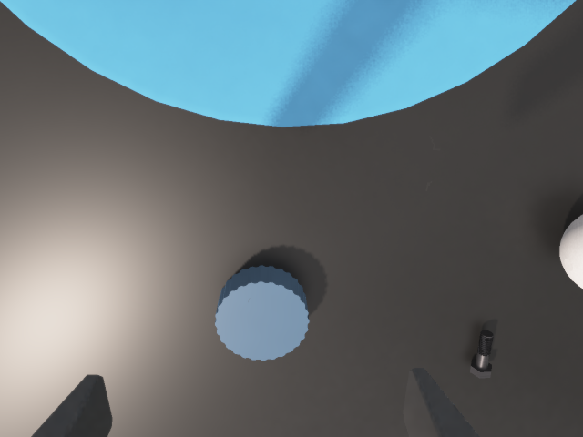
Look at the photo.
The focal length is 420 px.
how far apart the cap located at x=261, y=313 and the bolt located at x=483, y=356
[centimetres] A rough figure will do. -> 11 cm
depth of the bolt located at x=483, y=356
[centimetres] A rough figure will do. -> 21 cm
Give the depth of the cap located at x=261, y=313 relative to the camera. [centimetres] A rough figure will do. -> 18 cm
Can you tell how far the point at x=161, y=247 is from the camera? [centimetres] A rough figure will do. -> 18 cm
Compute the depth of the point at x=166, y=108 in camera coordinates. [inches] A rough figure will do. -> 6 in
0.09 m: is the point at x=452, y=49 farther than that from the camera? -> Yes
